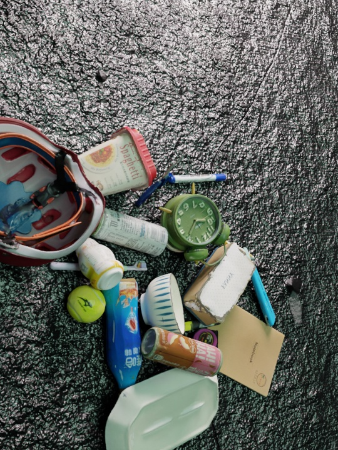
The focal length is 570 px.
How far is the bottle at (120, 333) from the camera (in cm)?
102.8
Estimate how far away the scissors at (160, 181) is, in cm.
108.6
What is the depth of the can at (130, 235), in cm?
106.9
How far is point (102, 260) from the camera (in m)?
0.967
